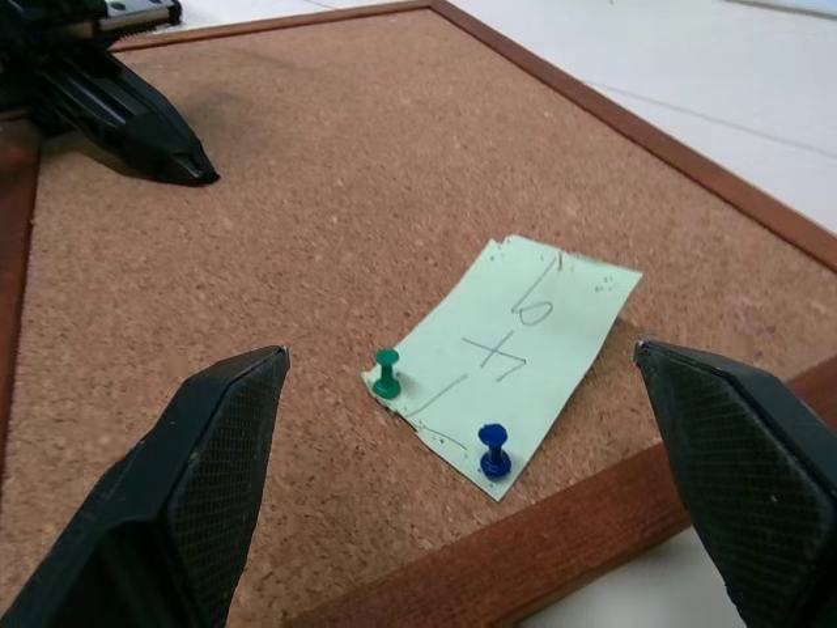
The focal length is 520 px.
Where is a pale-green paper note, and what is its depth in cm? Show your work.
Location: (505, 356)
Endpoints: (450, 293), (573, 392)
Size in the image = √((573 - 450)² + (392 - 293)²) = 158 px
True size ≈ 5.0 cm
Depth = focal length × true size / size in the image = 520 × 5.0 / 158 = 16.5 cm
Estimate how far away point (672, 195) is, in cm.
21.4
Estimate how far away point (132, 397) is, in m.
0.142
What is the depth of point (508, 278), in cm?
17.3
